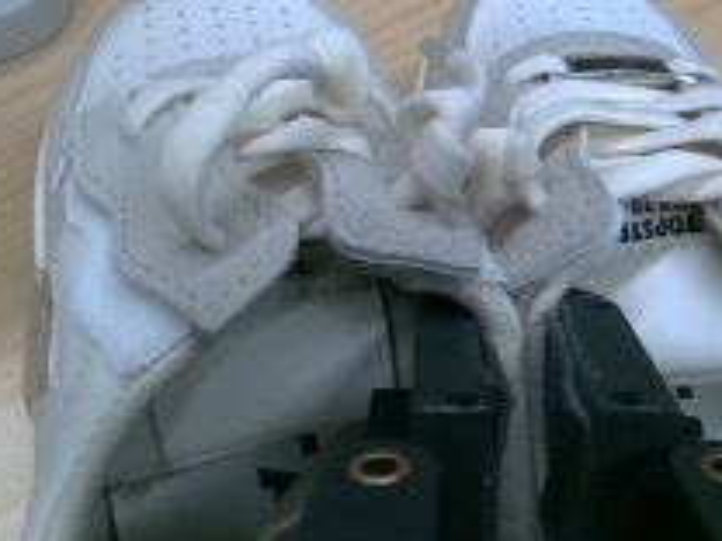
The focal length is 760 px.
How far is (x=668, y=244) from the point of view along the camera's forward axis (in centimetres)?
10.6

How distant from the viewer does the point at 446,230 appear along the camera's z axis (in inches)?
3.69

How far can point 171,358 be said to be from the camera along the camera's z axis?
8.7 cm

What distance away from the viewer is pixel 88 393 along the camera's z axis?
89 millimetres

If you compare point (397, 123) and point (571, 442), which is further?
point (397, 123)

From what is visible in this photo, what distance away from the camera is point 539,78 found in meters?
0.117

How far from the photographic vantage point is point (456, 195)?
0.097m

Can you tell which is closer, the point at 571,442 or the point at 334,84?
the point at 571,442

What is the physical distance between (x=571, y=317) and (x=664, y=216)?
0.029 meters

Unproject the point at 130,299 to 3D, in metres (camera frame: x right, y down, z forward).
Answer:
(-0.027, 0.004, 0.091)

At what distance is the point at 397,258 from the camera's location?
90 millimetres

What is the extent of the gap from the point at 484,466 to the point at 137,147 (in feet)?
0.210

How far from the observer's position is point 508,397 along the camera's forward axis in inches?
3.48

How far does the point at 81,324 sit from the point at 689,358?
0.256 feet

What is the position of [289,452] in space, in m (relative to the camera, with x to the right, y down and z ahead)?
(-0.009, 0.023, 0.097)

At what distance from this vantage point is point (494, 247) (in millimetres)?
97

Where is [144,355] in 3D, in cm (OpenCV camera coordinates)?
(-2.4, 1.0, 8.7)

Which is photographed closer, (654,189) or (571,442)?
(571,442)

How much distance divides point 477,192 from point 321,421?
0.036 meters
